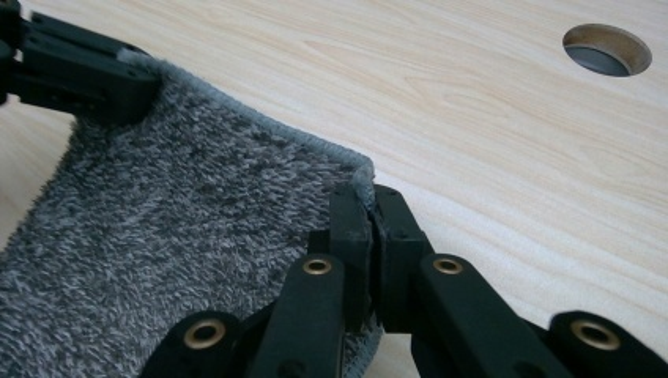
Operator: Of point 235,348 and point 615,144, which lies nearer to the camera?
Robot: Point 235,348 is closest.
